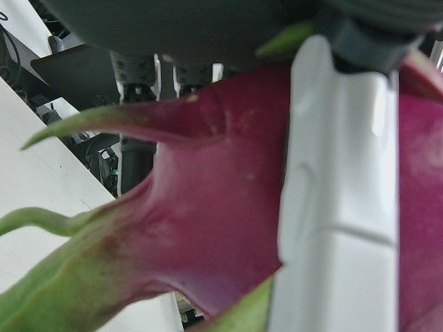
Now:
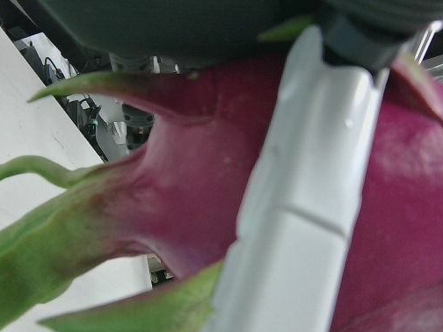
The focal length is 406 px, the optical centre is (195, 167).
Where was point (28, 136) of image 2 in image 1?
[58, 206]
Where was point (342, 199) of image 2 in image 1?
moved
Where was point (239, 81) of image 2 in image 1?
moved
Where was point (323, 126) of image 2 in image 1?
moved
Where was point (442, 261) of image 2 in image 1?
out of view
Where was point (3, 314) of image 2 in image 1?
out of view
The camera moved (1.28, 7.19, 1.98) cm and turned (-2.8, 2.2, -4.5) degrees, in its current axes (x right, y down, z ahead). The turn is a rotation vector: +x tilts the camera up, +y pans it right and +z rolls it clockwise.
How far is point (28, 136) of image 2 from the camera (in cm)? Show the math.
Match in image 1: (58, 206)
Lens distortion: small
Corrected for the turn = (58, 206) rotated by (2.8, -2.2, 4.5) degrees = (39, 175)
Shift in y = 175 - 136 = 39 px
Pixels from centre = 175 - 167 = 8 px
Depth = (focal length * move down - pixels from centre * move ahead) / shift = (406 * 7.19 - 8 * 1.98) / 39 = (2919.14 - 15.84) / 39 = 2903.3 / 39 = 74.4 cm
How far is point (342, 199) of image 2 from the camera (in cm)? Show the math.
Match in image 1: it moved, so can't triangulate
Depth ~ 7.1 cm
